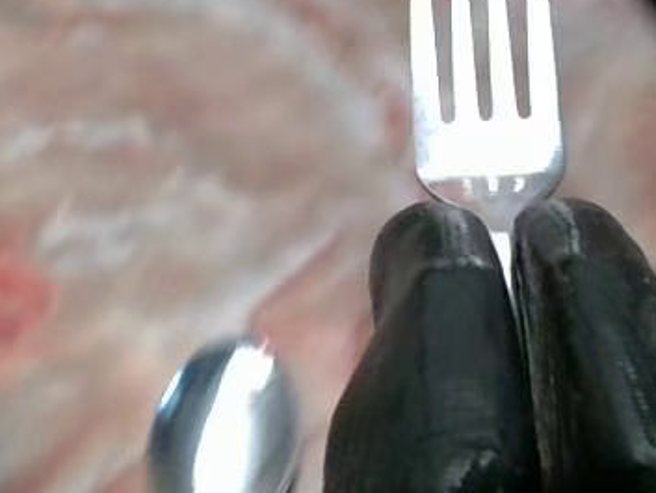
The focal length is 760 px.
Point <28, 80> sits 37.5 centimetres from the camera.
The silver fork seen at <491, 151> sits 11.2 centimetres from the camera.
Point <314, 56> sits 41.3 centimetres from the camera.
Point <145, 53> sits 40.3 centimetres from the camera.
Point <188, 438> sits 20.6 centimetres from the camera.
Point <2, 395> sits 23.7 centimetres from the camera.
